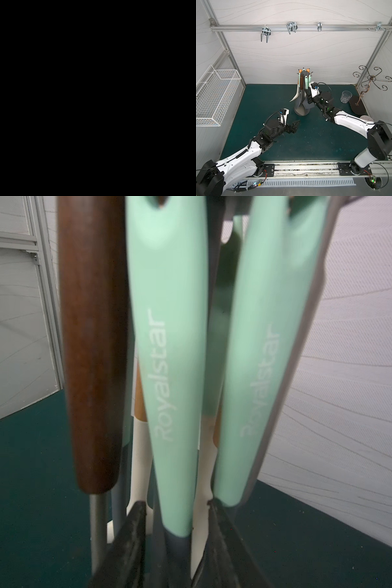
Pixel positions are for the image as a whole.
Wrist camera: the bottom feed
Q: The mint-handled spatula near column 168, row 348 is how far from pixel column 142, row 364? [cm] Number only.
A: 0.9
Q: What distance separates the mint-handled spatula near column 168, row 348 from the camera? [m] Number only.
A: 0.056
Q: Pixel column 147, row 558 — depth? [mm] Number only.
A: 84
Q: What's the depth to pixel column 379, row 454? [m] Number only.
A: 0.408
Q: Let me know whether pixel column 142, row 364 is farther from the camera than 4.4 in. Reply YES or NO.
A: NO
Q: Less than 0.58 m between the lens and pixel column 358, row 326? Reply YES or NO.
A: YES
